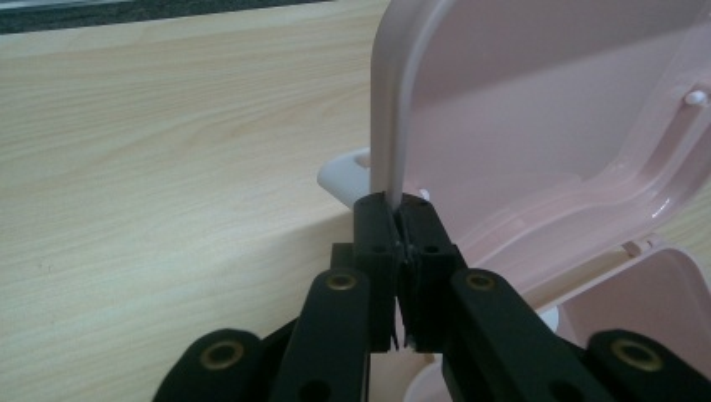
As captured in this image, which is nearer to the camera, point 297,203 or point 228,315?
point 228,315

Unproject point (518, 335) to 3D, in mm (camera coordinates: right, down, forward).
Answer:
(27, 22, 59)

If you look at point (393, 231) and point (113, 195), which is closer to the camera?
point (393, 231)

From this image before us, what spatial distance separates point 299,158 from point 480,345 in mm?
266

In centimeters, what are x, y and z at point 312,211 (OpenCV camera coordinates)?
(-3.6, 0.9, 30.5)

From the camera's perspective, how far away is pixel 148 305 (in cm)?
26.2

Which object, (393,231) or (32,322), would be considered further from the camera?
(32,322)

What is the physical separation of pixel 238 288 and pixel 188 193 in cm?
8.4

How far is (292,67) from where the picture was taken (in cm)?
32.5

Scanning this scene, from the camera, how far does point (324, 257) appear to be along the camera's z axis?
0.982 ft

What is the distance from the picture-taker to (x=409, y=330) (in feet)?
0.279

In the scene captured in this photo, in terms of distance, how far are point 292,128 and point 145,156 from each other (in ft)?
0.386

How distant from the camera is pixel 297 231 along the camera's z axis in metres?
0.299

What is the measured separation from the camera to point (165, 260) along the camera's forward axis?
0.271 meters

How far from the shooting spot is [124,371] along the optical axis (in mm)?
251

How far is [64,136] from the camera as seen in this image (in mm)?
270

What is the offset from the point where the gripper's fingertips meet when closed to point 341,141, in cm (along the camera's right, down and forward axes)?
(-2.2, -6.0, 21.0)

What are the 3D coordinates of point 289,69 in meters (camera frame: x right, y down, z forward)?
(-0.059, -0.118, 0.324)

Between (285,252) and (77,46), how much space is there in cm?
23.1

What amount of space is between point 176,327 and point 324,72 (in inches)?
9.55

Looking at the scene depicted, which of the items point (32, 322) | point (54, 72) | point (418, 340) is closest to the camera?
point (418, 340)

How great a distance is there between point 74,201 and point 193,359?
0.273m

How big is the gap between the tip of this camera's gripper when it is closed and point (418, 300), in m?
0.035

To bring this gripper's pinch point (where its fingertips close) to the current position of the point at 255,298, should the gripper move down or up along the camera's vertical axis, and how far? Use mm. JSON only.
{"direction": "down", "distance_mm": 68}

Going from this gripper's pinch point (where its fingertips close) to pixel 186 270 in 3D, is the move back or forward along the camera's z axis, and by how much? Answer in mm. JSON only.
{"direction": "forward", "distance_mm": 160}

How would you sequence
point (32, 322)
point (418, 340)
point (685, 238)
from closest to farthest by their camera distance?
point (418, 340) → point (32, 322) → point (685, 238)

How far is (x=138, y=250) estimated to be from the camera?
0.268 m
